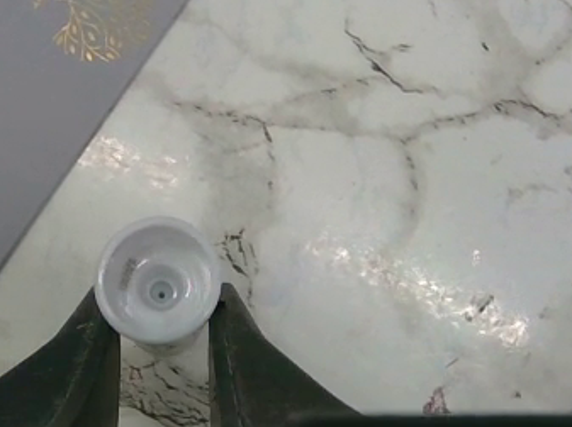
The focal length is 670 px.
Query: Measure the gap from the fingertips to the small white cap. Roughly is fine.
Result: 4 cm
